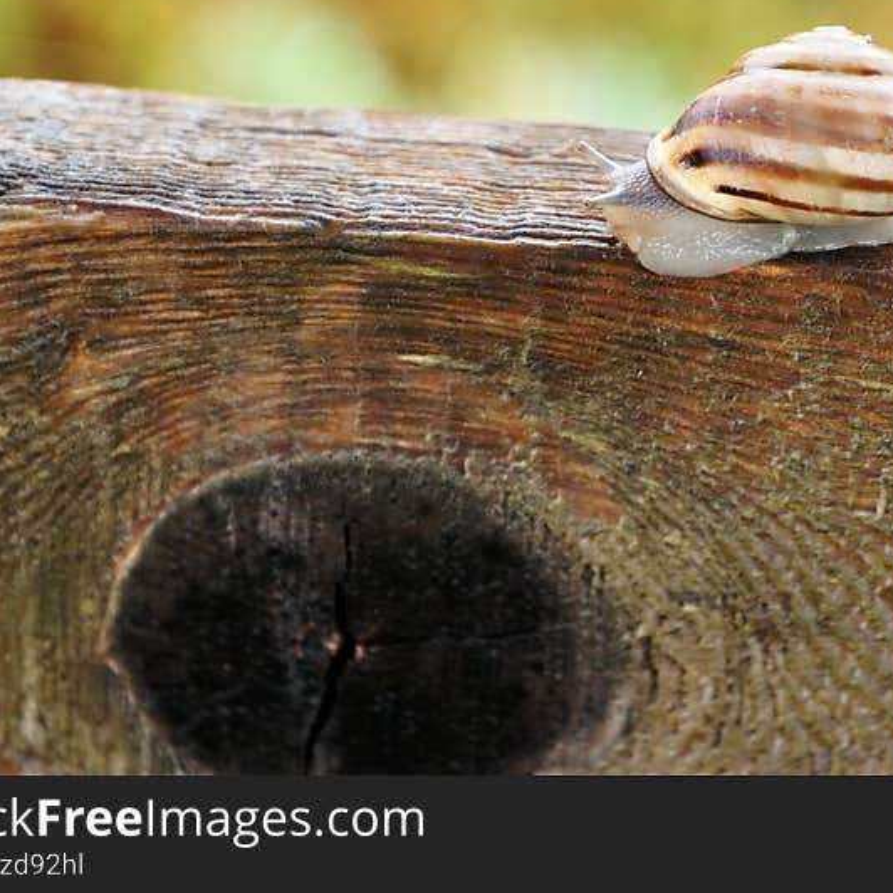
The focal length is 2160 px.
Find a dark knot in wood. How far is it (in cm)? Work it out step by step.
Position in the image: (360, 626)
Edge pixels: (118, 601), (616, 647)
Span in pixels = sqrt((616 - 118)^2 + (647 - 601)^2) = 500 px
Actual span: about 3.5 cm
Depth = focal length * actual span / span in pixels = 2160 * 3.5 / 500 = 15.1 cm
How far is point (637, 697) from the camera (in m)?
0.152
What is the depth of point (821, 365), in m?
0.144
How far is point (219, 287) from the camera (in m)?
0.145
